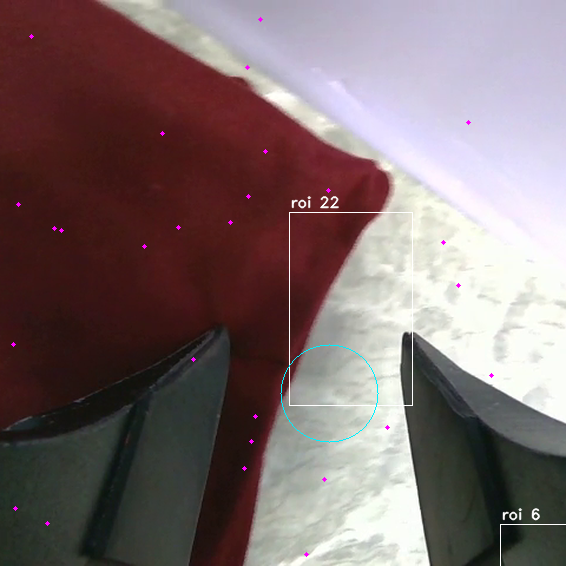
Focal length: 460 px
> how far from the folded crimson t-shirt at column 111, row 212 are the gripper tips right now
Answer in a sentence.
I estimate 7.1 cm.
